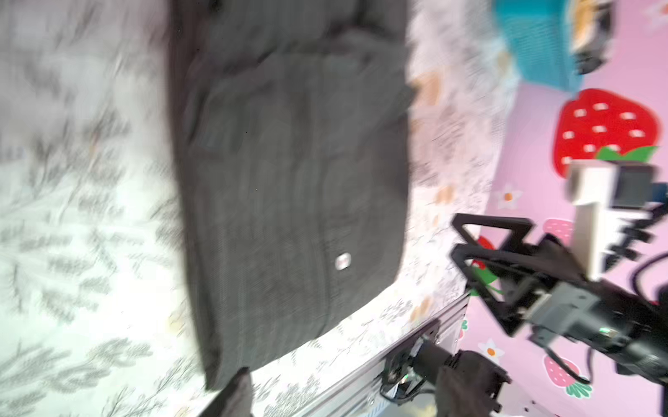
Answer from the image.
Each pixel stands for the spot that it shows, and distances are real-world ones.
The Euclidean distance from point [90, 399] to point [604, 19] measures 76.2 cm.
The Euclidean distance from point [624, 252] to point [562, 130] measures 53.8 cm.
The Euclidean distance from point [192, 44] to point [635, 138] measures 75.6 cm.
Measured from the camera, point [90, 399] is 16.6 cm away.
